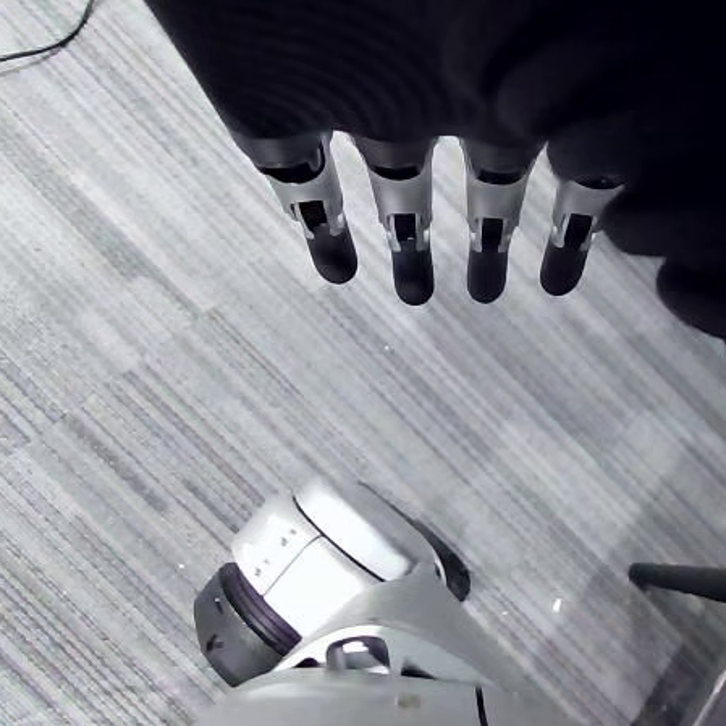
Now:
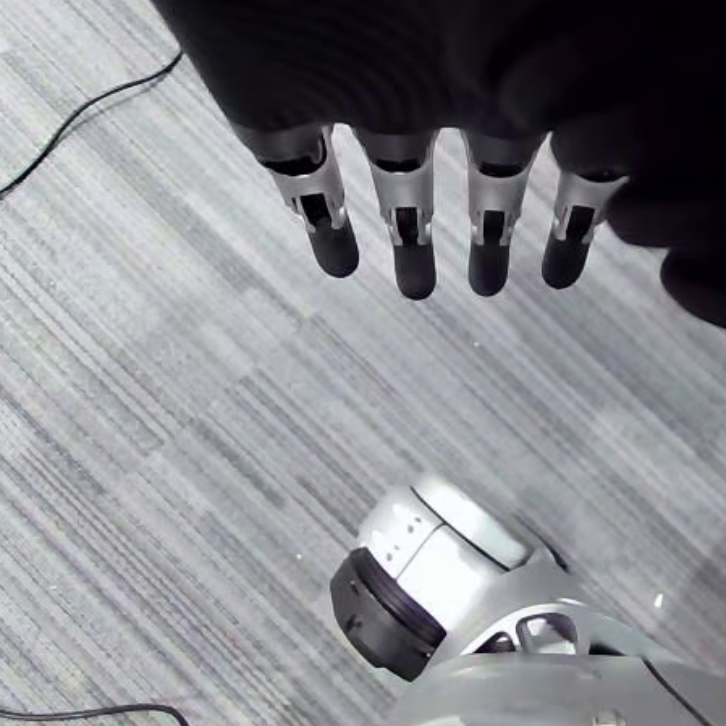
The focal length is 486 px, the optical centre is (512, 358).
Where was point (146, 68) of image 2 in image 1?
[38, 40]
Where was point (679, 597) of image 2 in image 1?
[577, 601]
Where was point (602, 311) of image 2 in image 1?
[511, 322]
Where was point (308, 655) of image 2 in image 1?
[186, 673]
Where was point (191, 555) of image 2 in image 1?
[55, 564]
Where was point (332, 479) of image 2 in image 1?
[222, 483]
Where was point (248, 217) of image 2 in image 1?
[143, 202]
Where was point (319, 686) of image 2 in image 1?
[198, 706]
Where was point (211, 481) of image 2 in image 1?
[82, 484]
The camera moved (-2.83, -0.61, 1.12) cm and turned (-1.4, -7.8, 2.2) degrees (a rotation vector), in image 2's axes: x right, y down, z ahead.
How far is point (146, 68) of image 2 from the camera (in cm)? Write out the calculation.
Match in image 1: (38, 40)
Lens distortion: too large to triangulate
Depth by eye: about 62.0 cm
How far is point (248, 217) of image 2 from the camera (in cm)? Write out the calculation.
Match in image 1: (143, 202)
Lens distortion: small
Without the rotation = (143, 202) rotated by (1.4, 7.8, -2.2) degrees = (231, 215)
Parallax in x = 231 - 248 = -17 px
Pixels from centre = 231 - 512 = -281 px
Depth = (focal length * move right - pixels from centre * move ahead) / parallax = (486 * (-2.83) - (-281) * 1.12) / (-17) = (-1375.38 - (-314.72)) / (-17) = -1060.66 / (-17) = 62.4 cm
